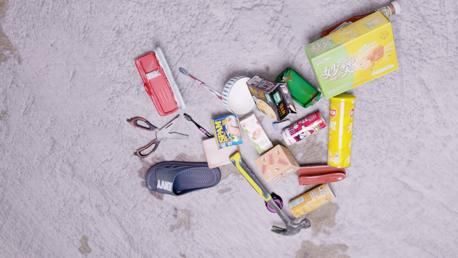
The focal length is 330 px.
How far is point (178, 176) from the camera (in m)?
1.061
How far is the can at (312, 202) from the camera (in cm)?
105.9
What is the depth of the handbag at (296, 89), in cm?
93.8
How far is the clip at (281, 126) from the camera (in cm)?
102.6
